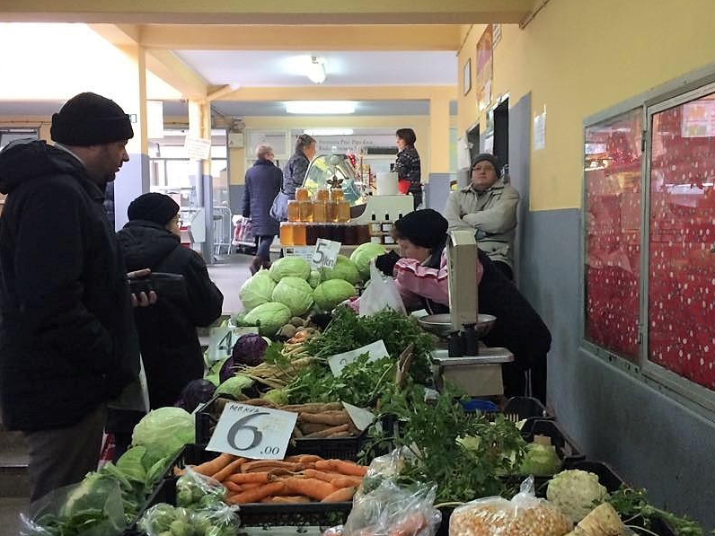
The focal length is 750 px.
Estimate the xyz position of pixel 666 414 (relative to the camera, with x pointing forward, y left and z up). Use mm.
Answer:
(3074, -1280, -607)

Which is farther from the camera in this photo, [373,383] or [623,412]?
[623,412]

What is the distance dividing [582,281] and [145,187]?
5.71 m

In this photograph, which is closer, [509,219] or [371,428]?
[371,428]

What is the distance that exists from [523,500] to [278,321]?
2847 mm

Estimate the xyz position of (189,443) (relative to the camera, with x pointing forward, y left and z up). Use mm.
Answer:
(2294, 510, -534)

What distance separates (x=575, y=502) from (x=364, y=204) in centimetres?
507

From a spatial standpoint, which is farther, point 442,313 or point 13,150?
point 442,313

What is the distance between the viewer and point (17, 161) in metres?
2.22

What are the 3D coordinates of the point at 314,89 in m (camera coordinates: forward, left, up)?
(12.40, 0.70, 2.96)

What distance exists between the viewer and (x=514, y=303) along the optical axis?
354 centimetres

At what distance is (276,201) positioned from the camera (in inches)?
368

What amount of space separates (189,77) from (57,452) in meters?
8.85

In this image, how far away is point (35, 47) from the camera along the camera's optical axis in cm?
916

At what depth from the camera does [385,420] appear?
214 cm

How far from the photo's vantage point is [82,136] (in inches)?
95.2

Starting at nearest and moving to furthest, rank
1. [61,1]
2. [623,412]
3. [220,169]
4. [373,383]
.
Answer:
[373,383]
[623,412]
[61,1]
[220,169]

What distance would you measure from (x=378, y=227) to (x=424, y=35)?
335 cm

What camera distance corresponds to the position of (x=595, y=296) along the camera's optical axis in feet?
13.4

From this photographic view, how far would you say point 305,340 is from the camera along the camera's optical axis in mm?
3373

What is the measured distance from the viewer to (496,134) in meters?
7.08

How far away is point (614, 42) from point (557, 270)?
1.65 meters

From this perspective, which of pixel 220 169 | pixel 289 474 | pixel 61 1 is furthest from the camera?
pixel 220 169
